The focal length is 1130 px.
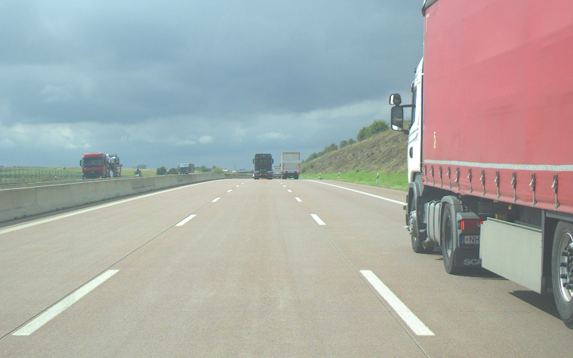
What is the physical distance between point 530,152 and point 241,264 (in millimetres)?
6604

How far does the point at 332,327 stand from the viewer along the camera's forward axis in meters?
10.5

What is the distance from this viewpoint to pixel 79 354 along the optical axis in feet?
29.4

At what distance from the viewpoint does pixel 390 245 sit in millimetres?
20769

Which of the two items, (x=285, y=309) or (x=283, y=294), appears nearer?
(x=285, y=309)

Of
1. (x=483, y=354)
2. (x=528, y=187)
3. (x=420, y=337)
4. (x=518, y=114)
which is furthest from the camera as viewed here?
(x=518, y=114)

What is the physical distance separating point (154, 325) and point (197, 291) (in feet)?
9.11

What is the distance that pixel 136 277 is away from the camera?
14833mm

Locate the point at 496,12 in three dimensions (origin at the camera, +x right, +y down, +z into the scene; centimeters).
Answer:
(238, -188, 1283)

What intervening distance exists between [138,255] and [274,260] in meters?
2.34

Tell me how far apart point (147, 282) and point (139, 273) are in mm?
1079

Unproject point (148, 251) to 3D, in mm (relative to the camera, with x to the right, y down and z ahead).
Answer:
(-2334, 1221, 19144)

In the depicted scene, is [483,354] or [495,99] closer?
[483,354]

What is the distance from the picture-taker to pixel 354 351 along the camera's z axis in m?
9.19

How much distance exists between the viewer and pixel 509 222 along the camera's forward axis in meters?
13.7

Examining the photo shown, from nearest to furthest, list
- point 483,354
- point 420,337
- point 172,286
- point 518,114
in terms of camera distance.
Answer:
point 483,354, point 420,337, point 518,114, point 172,286

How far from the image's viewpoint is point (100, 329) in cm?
1019

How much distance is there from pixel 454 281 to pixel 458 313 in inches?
125

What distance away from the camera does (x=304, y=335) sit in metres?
10.0

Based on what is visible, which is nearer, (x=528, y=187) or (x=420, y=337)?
(x=420, y=337)

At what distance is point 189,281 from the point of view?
14.4m

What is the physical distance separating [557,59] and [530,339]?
2454 millimetres

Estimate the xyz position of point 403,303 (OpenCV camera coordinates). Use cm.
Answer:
(128, 135, 1236)
